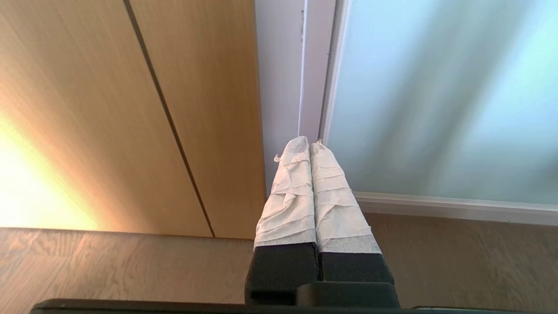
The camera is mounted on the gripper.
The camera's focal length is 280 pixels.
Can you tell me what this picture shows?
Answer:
A gripper with two fingers wrapped in whitish tape points toward wood-toned panels and a frosted, pale blue-green panel, with a brownish wood-look floor below.
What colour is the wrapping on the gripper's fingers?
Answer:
It is an off-white colour.
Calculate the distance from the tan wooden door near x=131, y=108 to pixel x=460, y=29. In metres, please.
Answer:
0.59 meters
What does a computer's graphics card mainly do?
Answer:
It processes and produces the images that are shown on a screen.
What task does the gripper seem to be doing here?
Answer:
No clear task is visible, as the gripper is just pointing toward the panels without visibly holding anything.
